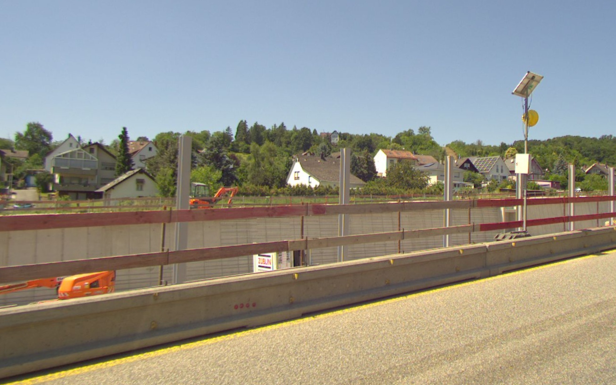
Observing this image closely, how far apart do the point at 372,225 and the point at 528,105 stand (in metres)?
34.2

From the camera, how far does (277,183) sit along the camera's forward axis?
76.9 metres

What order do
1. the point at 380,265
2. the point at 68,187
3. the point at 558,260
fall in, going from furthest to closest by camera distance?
1. the point at 68,187
2. the point at 380,265
3. the point at 558,260

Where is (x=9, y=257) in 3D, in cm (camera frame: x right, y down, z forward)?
(-1650, 346, 2778)

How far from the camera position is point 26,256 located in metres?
28.2

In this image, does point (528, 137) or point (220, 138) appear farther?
point (220, 138)

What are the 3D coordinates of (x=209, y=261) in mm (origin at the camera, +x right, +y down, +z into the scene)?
(-6840, 4705, 34030)

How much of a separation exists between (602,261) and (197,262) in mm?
28540

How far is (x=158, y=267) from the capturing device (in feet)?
105

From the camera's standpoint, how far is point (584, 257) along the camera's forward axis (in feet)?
29.6

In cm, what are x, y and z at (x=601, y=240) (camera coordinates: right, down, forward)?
(659, 104, 1005)

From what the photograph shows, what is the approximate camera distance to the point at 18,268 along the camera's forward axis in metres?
27.9

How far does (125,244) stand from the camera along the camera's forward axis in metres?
31.2

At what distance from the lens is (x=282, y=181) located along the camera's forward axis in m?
78.4

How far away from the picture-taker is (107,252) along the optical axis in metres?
30.6

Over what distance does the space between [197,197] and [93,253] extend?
287 inches

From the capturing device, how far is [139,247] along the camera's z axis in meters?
31.6

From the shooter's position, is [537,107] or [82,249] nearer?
[537,107]

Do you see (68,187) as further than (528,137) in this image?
Yes

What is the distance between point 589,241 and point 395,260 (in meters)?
34.8

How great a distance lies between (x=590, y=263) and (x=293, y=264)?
20.9m

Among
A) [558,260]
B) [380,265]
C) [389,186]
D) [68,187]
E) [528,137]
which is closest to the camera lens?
[558,260]

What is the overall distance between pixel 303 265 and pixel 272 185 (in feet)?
114
